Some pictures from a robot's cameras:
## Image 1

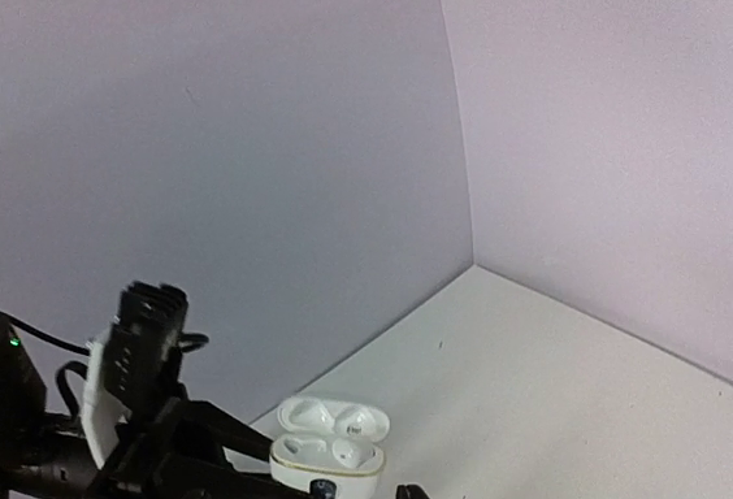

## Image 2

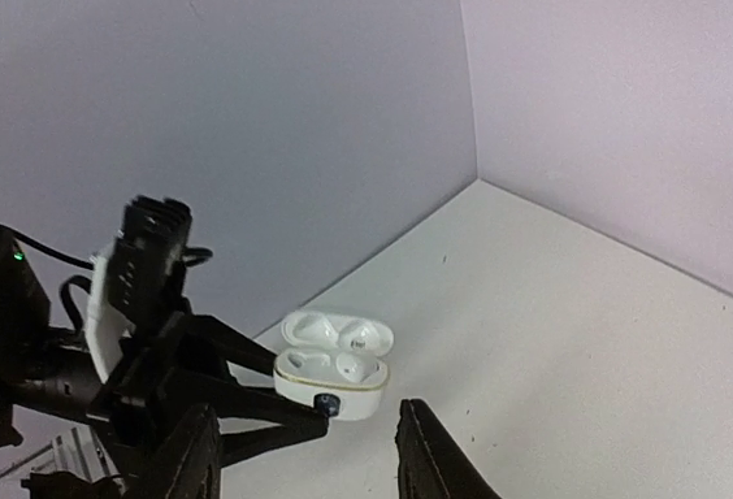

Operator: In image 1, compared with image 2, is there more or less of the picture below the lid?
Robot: Less.
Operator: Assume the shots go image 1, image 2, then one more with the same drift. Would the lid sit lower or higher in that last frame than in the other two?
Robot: Higher.
